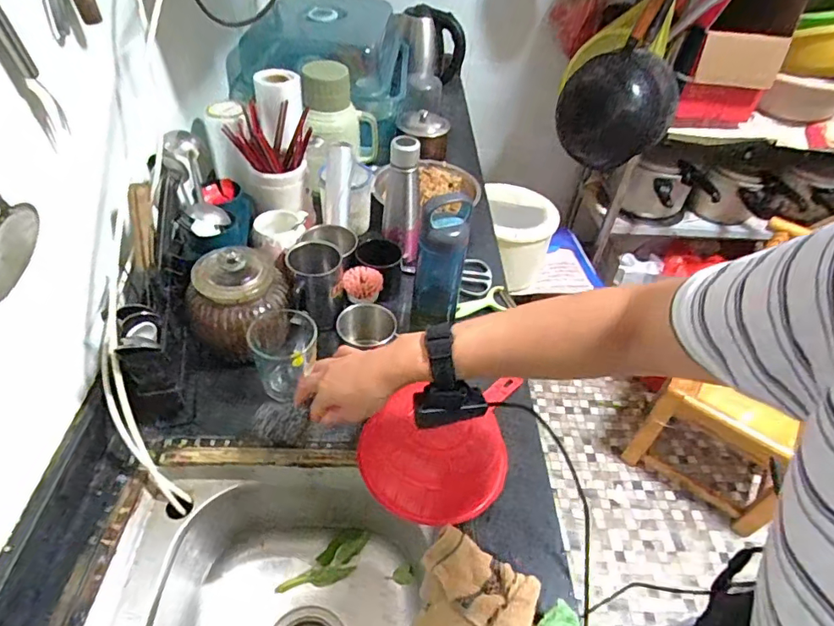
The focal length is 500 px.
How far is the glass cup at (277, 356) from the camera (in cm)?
69.9
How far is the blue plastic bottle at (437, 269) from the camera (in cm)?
73.1
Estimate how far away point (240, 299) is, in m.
0.642
